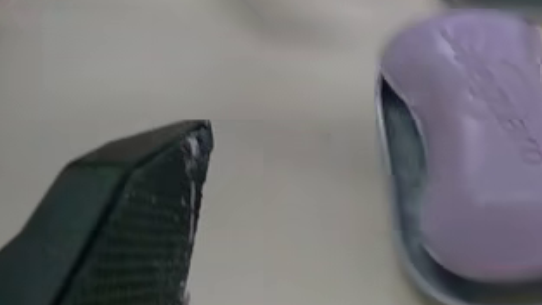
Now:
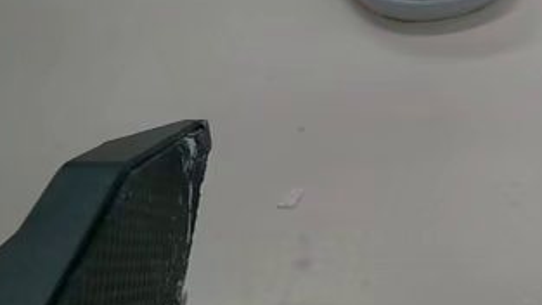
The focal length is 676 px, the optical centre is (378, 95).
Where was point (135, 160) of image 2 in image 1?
on the gripper
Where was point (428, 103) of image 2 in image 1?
out of view
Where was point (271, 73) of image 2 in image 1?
out of view
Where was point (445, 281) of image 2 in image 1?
out of view
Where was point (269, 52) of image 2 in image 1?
out of view
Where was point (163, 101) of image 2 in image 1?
out of view
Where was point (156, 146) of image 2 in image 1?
on the gripper
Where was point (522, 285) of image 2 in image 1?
out of view
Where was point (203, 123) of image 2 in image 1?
on the gripper
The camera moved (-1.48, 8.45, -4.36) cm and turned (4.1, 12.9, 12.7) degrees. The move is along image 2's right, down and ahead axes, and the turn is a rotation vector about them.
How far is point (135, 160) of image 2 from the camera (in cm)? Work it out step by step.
Same point in image 1: it moves with the camera, so can't triangulate
Depth ≈ 7.6 cm
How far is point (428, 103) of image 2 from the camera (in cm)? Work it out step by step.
Same point in image 1: out of view, so can't triangulate
Depth ≈ 17.9 cm
